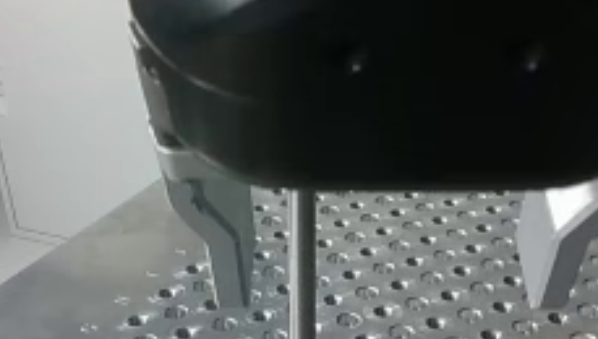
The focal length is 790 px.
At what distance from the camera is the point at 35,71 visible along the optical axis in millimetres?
1547

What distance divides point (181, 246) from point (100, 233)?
3.9 cm

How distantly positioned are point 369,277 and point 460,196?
87mm

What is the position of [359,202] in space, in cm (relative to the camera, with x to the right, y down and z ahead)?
(2.9, 1.5, 37.6)

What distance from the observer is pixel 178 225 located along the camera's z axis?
1.169 feet

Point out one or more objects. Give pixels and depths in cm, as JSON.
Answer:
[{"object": "thin upright steel post", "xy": [304, 301], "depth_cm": 23.6}]

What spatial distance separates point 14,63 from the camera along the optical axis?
1561 mm

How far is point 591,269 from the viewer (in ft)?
1.036

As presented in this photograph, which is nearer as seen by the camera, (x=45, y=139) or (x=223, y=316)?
(x=223, y=316)

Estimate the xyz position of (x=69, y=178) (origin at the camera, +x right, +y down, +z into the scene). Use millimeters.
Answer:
(-466, 20, 1638)

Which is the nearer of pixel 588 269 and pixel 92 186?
pixel 588 269

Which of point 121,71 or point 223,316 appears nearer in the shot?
point 223,316

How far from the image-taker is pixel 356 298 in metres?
0.298

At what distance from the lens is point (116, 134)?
1.541 m

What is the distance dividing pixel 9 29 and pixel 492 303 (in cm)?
141.0

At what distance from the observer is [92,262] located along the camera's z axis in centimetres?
32.7

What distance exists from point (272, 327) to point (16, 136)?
1469mm

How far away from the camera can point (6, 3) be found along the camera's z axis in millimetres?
1505
